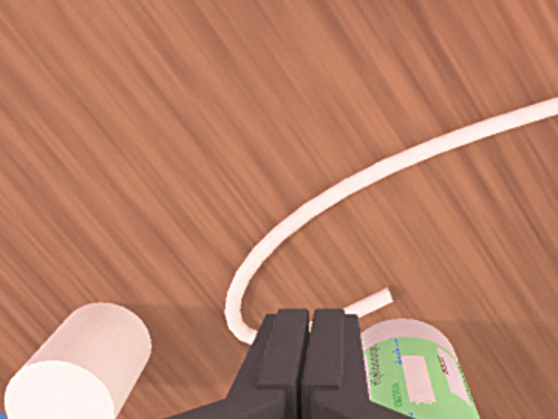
Prompt: I'd like the distance from the camera to the spot at (316, 112). Use centimeters. Round it.
Response: approx. 22 cm

Prompt: I'd like the distance from the camera to the cylinder at pixel (79, 378). Use centimeters. Round it.
Response: approx. 22 cm

Prompt: I'd like the distance from the camera to the spot at (206, 378). Use centimeters. Round it.
Response: approx. 26 cm

Prompt: I'd like the distance from the camera to the spot at (187, 265). Use centimeters. Round it.
Response: approx. 25 cm

Prompt: I'd like the distance from the camera to the spot at (6, 16). Use centimeters. Round it.
Response: approx. 22 cm

